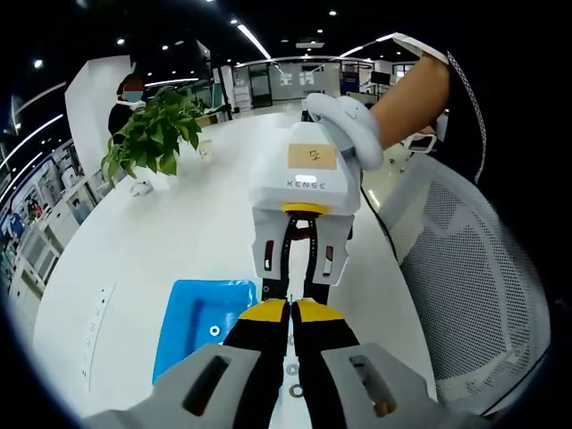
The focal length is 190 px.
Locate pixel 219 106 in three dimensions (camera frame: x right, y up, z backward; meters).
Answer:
(-0.648, 1.001, -1.446)

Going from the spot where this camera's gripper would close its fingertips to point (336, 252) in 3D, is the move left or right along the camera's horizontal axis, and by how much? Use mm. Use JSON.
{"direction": "right", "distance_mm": 36}

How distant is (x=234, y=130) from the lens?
1.132 metres

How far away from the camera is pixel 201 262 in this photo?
31.2 cm

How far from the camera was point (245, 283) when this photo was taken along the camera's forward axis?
21.7cm

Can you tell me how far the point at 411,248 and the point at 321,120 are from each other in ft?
1.084

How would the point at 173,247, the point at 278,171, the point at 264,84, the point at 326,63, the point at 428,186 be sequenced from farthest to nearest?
the point at 264,84 → the point at 326,63 → the point at 173,247 → the point at 428,186 → the point at 278,171

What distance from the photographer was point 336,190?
93 mm

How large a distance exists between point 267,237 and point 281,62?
6.645m

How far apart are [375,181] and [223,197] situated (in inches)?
71.86

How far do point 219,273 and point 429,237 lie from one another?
373 millimetres

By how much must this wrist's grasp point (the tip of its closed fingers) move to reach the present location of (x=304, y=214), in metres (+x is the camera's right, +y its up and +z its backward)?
(0.005, 0.059, 0.001)

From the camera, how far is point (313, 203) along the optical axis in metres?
0.098

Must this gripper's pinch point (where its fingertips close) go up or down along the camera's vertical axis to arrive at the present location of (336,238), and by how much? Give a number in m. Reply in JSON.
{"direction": "up", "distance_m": 0.040}

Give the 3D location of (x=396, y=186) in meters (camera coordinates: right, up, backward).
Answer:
(0.207, 0.057, -0.324)

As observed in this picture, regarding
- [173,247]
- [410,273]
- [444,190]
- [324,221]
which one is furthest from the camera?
[173,247]

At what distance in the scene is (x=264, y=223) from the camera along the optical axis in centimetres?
16.0

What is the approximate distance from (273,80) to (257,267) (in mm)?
6623

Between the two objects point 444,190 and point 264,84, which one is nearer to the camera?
point 444,190

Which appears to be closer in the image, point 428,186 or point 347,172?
point 347,172

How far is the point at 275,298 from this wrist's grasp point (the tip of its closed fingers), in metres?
0.046

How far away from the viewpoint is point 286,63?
15.194ft

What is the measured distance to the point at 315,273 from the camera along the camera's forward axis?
0.508ft

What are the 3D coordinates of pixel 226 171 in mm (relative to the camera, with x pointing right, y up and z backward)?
(-214, 150, -603)

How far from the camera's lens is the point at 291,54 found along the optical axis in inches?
171.86

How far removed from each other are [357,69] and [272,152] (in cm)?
655.8
